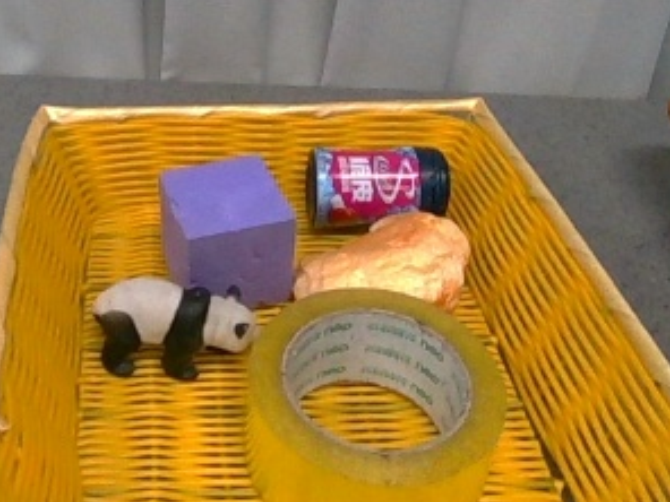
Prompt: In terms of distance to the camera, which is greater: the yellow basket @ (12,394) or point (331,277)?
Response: point (331,277)

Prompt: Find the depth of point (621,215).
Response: roughly 61.4 centimeters

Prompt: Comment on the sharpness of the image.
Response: Slightly soft and grainy

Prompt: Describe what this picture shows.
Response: A yellow woven basket on a grey surface holds a toy panda, a purple block, a small container with a pink label, an orange-tan lumpy object and a roll of yellowish tape.

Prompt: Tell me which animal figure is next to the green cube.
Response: The cube is purple, not green, and the figure next to it is a panda.

